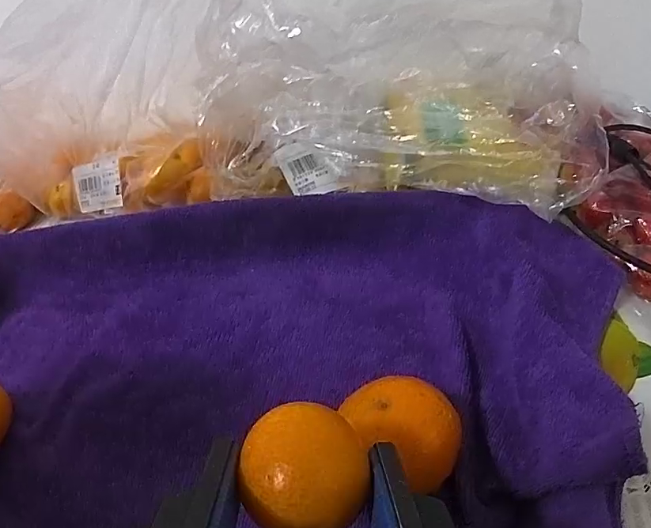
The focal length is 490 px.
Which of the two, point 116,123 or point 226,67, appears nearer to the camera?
point 226,67

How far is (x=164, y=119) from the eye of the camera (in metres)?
0.30

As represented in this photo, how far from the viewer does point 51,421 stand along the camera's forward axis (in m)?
0.19

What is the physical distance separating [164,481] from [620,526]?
156 millimetres

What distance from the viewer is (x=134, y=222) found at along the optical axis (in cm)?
26.3

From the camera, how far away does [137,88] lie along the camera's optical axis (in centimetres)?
27.1

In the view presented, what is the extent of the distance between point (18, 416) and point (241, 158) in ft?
0.61

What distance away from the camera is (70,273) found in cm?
27.1

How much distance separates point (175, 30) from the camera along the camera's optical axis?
0.24 m

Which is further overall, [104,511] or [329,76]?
[329,76]

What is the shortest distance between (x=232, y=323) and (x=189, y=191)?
125 mm

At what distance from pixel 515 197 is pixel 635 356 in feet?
0.31

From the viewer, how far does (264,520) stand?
96mm

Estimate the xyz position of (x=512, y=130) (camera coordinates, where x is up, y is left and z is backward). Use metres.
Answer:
(0.063, -0.085, -0.207)

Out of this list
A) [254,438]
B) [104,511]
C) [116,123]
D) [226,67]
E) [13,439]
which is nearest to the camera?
[254,438]

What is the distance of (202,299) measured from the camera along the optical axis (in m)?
0.25

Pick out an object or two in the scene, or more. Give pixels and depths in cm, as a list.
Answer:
- plastic bags (216, 56): 24.6 cm

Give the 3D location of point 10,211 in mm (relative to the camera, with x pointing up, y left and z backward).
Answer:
(54, 265, -351)
